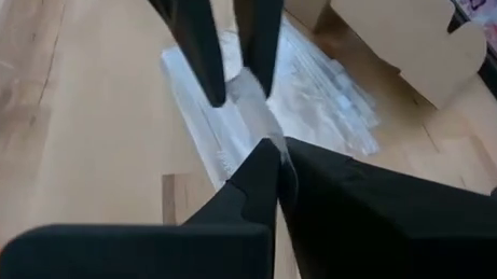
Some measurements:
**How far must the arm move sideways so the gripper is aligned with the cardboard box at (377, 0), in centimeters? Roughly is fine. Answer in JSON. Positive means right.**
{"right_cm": 13}

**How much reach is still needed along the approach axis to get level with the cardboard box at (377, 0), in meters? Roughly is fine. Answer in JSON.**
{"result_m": 0.29}

